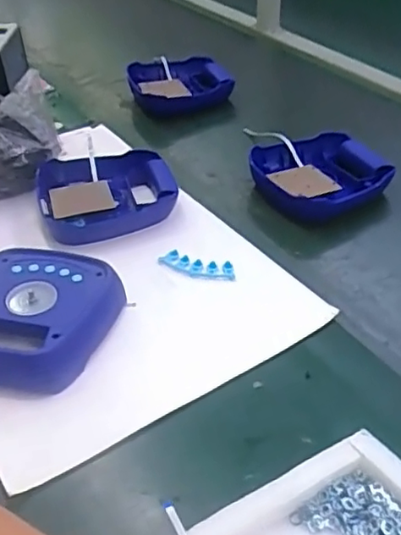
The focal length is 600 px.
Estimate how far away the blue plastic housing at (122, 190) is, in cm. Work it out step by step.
Opposite edges: (38, 204), (178, 187)
Actual size: about 19.2 cm
Size in pixels = sqrt((178 - 38)^2 + (204 - 187)^2) = 141 px
Depth = focal length * actual size / size in pixels = 600 * 19.2 / 141 = 81.7 cm
